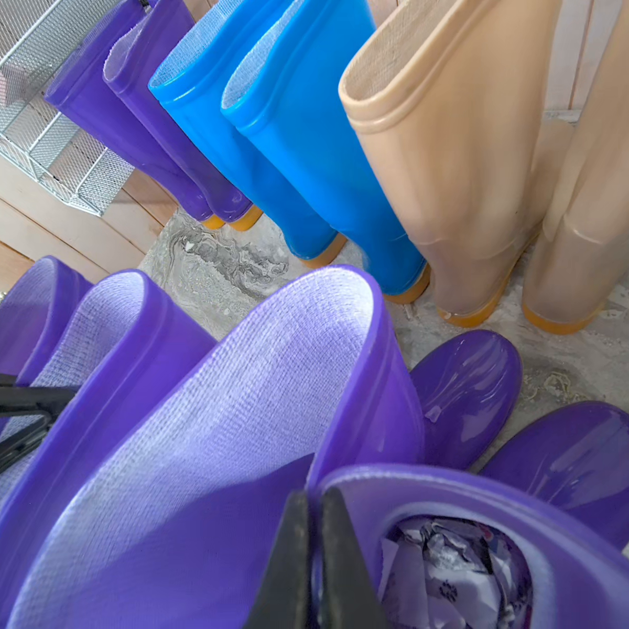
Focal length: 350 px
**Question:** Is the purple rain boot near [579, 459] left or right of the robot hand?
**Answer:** right

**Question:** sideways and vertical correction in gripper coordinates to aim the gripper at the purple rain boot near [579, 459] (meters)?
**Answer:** right: 0.184 m, then down: 0.110 m

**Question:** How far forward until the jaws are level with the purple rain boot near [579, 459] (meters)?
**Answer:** 0.116 m

